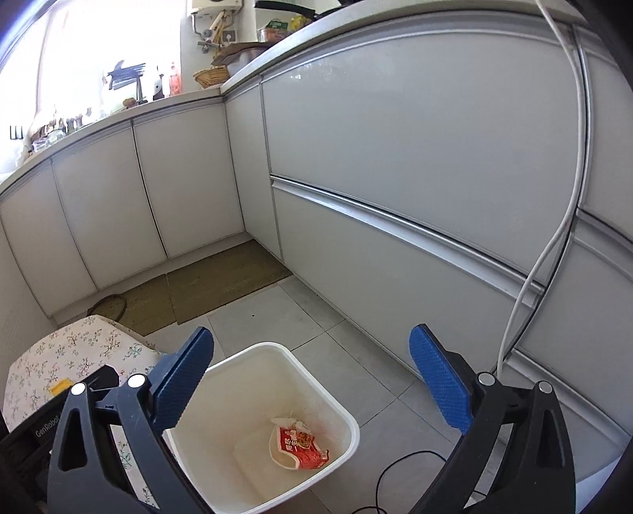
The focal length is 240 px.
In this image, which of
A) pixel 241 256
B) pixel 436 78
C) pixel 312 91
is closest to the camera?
pixel 436 78

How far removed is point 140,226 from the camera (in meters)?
0.849

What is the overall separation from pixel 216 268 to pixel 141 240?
376 millimetres

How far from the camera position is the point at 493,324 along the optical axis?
10.87 inches

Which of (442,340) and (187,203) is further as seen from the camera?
(187,203)

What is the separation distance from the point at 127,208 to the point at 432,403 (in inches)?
48.86

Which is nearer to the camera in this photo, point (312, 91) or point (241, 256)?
point (312, 91)

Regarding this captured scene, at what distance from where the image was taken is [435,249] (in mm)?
336

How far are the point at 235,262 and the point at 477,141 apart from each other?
103.4 cm

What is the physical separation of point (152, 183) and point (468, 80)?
1.055 m

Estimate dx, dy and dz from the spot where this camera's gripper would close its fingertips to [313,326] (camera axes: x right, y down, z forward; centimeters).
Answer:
(0.4, 16.5, 61.1)

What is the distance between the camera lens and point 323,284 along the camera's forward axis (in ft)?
2.271

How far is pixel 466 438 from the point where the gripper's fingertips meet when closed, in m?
0.098

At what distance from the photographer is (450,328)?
351 mm

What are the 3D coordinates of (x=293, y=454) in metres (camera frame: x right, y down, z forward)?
(-0.033, 0.354, 0.343)

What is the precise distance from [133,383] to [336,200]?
490 millimetres

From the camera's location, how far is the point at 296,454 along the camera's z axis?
0.350 meters

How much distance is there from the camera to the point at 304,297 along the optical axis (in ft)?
2.809

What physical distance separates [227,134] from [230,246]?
0.543 meters

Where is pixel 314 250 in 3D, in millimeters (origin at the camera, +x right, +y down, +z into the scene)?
(7, -31, 659)

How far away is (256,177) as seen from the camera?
2.696ft

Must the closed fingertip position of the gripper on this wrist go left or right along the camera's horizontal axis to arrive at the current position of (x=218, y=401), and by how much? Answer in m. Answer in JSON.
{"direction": "left", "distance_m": 0.157}

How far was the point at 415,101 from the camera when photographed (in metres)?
0.259

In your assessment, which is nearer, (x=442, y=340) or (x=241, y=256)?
(x=442, y=340)

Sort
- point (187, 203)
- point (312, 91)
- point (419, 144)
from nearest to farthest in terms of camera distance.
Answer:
point (419, 144)
point (312, 91)
point (187, 203)

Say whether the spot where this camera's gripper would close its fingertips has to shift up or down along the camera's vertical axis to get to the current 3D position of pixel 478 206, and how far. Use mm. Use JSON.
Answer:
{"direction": "up", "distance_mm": 106}

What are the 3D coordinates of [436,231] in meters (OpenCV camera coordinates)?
(0.185, -0.044, 0.327)
